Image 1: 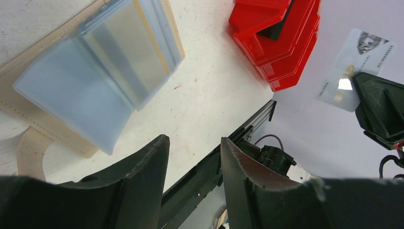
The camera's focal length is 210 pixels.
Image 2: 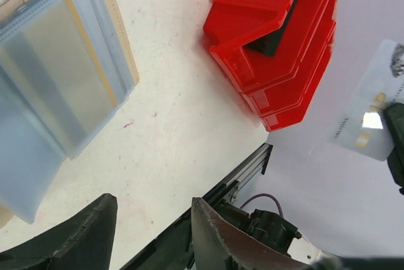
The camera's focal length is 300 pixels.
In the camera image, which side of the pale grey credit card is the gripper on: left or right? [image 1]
left
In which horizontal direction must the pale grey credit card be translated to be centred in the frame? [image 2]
left
